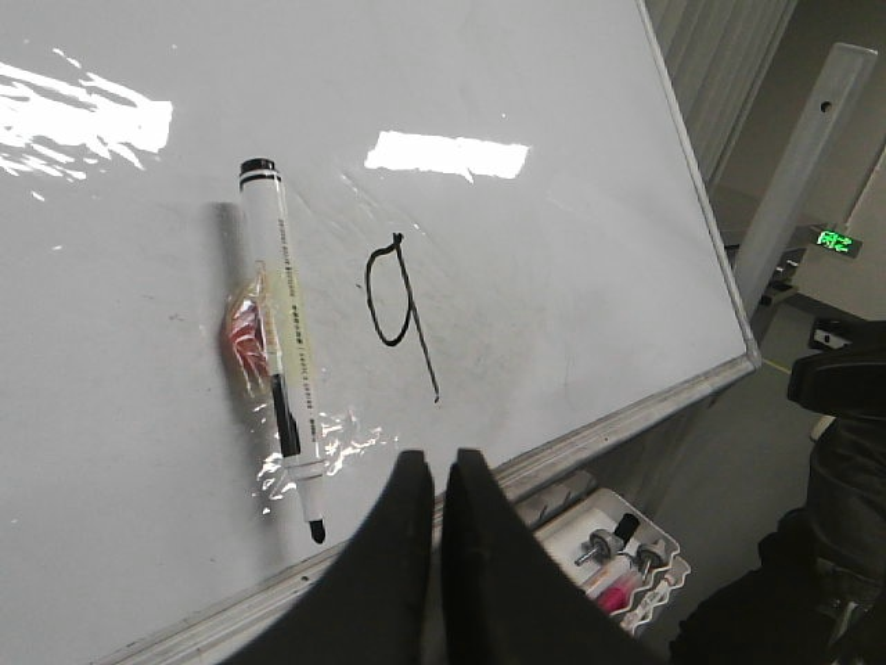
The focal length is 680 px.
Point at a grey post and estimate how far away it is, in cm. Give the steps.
Pixel: (809, 154)
Endpoints: (777, 167), (813, 183)
Size in the image = √((813 - 777)² + (183 - 167)²) = 39 px
True size ≈ 3.7 cm
Depth = focal length · true size / size in the image = 680 · 3.7 / 39 = 64.5 cm
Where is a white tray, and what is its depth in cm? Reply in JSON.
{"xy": [623, 556], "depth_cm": 58.7}
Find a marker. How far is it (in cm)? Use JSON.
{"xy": [281, 348], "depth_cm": 24.2}
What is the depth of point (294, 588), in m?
0.246
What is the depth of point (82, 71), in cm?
23.9
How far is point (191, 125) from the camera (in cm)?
26.6
